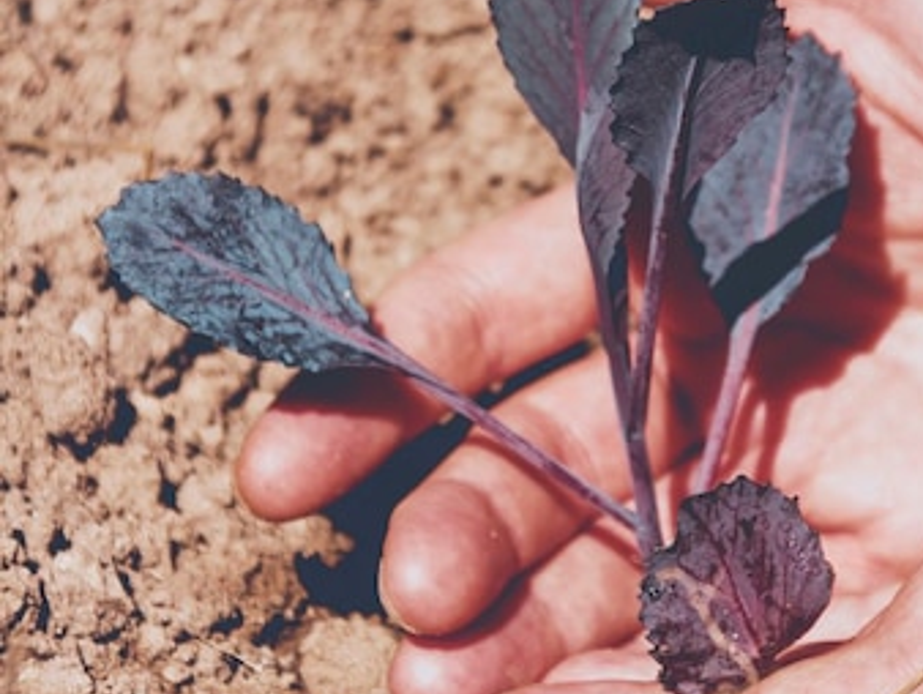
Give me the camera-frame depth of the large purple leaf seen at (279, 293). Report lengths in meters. 0.238 m
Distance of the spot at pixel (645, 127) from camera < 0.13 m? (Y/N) N
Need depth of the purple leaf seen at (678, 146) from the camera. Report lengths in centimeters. 22.5 cm
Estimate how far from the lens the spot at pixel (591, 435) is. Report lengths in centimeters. 26.2 cm
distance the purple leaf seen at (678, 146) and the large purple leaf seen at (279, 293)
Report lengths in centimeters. 5.0 cm
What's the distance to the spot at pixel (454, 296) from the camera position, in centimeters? 26.0 cm
